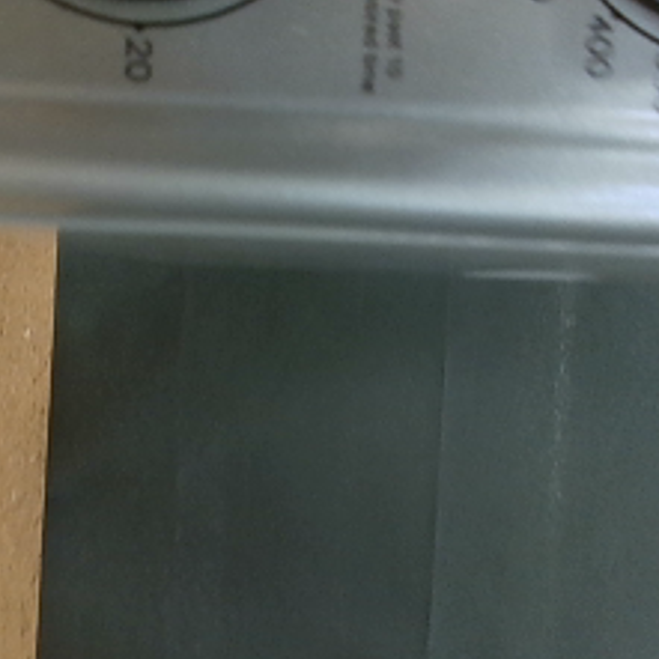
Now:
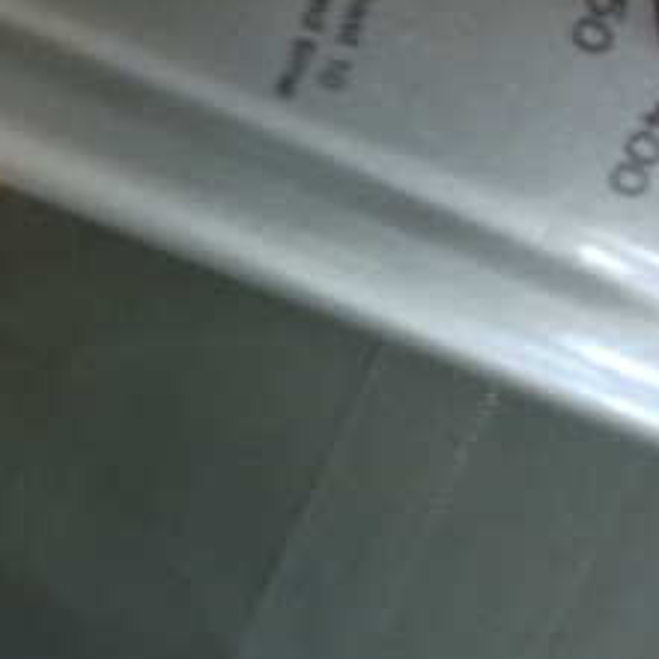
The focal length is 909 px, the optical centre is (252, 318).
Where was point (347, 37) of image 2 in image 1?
[394, 44]
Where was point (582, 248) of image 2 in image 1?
[589, 122]
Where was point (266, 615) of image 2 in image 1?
[435, 651]
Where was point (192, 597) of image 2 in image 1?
[361, 658]
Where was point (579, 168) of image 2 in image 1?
[565, 71]
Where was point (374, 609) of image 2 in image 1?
[532, 609]
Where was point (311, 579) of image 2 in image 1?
[464, 602]
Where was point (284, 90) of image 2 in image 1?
[368, 88]
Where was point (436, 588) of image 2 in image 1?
[582, 568]
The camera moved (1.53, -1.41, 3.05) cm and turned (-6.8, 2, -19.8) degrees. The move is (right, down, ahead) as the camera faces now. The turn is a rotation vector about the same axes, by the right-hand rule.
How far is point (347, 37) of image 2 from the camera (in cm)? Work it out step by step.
Match in image 1: (394, 44)
Lens distortion: small
With the camera's turn undone = (394, 44) rotated by (6.8, -2, 19.8) degrees = (473, -12)
Parallax in x = 473 - 347 = 126 px
Pixels from centre = 473 - 252 = 221 px
Depth = (focal length * move right - pixels from centre * move ahead) / parallax = (909 * 1.53 - 221 * 3.05) / 126 = (1390.77 - 674.05) / 126 = 716.72 / 126 = 5.7 cm
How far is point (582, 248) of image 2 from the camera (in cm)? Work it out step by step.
Match in image 1: (589, 122)
Lens distortion: small
With the camera's turn undone = (589, 122) rotated by (6.8, -2, 19.8) degrees = (627, 135)
Parallax in y = 135 - 248 = -113 px
Pixels from centre = 135 - 318 = -183 px
Depth = (focal length * move down - pixels from centre * move ahead) / parallax = (909 * (-1.41) - (-183) * 3.05) / (-113) = (-1281.69 - (-558.15)) / (-113) = -723.54 / (-113) = 6.4 cm
